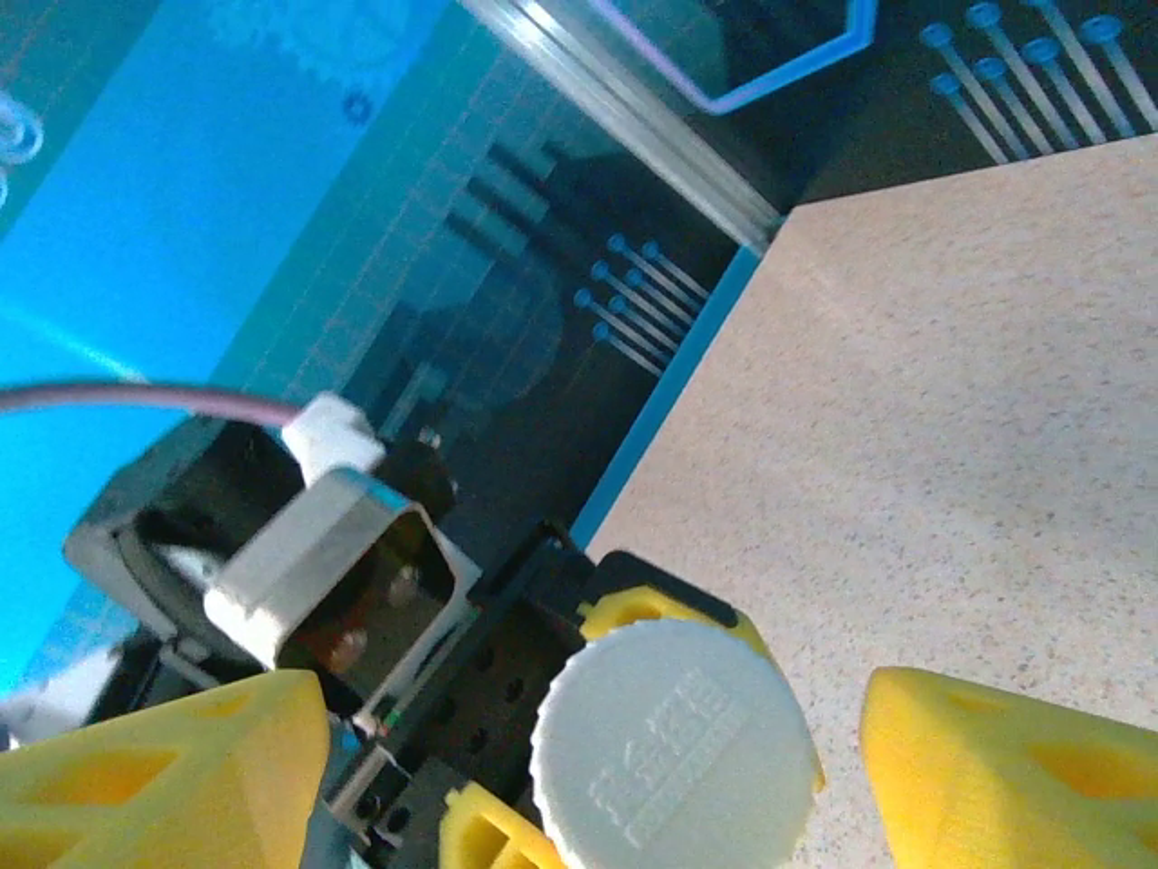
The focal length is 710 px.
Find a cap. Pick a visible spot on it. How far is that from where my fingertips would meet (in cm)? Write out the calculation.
Where the fingertips would meet: at (592, 705), depth: about 9.3 cm
Cap: at (679, 741), depth: about 10.3 cm
Ahead = object depth - fingertip depth = 10.3 - 9.3 = 1.0 cm
Right of the fingertips: about 1.3 cm
Down from the fingertips: about 0.9 cm
Total distance = sqrt(ahead^2 + right^2 + down^2) = sqrt(1.0^2 + 1.3^2 + 0.9^2) = 1.9 cm
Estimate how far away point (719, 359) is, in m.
0.749
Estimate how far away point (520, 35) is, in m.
0.713
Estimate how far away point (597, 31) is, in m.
0.708
